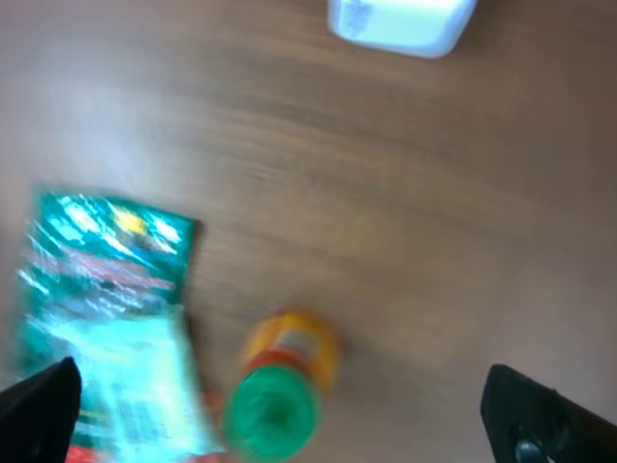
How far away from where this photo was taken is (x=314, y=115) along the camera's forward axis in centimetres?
34.6

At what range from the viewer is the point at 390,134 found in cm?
34.3

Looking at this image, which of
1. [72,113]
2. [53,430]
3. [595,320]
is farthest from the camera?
[72,113]

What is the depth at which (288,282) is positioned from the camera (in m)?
0.342

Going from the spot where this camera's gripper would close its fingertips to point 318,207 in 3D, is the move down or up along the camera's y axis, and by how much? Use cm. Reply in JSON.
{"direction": "up", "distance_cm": 5.4}

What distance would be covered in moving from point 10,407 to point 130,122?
33.0 cm

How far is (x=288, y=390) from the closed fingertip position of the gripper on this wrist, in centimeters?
12.3

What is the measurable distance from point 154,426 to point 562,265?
1.113ft

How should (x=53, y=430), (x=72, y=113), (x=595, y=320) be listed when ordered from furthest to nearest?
(x=72, y=113), (x=595, y=320), (x=53, y=430)

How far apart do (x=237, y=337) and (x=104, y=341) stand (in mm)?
102

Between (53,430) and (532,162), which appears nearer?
(53,430)

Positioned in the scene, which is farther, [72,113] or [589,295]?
[72,113]

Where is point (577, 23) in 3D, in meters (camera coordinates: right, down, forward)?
(0.211, -0.163, 0.339)

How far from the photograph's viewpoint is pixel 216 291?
13.55 inches

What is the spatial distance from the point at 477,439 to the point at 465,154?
22.1 centimetres

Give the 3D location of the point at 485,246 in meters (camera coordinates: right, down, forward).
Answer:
(0.138, 0.012, 0.335)

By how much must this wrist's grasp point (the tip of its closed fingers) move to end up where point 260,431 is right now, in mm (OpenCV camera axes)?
(-18, 65, 111)

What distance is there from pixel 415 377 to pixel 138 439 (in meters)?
0.226

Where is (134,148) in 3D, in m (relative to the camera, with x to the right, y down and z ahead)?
(-0.152, -0.072, 0.353)

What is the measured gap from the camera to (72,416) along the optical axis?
0.287 ft

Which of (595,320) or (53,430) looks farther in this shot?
(595,320)

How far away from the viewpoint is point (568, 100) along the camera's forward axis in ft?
1.104

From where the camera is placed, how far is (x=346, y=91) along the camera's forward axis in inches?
13.61

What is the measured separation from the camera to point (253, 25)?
1.155ft

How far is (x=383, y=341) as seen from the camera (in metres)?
0.336

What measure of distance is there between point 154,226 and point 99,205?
5.3cm

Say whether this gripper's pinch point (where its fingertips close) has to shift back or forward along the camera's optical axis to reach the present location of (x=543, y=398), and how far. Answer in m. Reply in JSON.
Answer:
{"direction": "back", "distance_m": 0.017}
